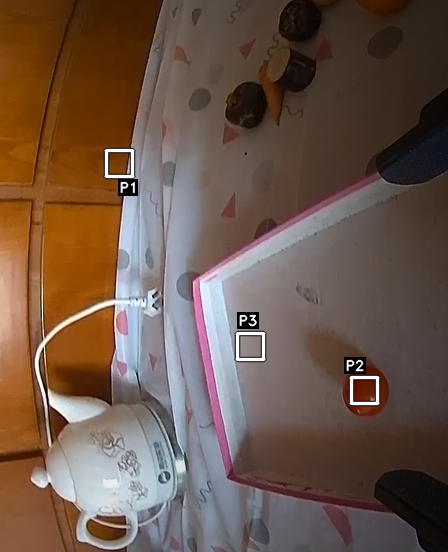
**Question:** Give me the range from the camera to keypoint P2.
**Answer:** 20.7 centimetres.

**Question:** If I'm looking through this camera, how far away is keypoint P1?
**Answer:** 54.6 centimetres.

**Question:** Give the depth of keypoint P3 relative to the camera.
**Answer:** 33.0 centimetres.

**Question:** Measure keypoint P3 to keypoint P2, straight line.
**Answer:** 13.6 centimetres.

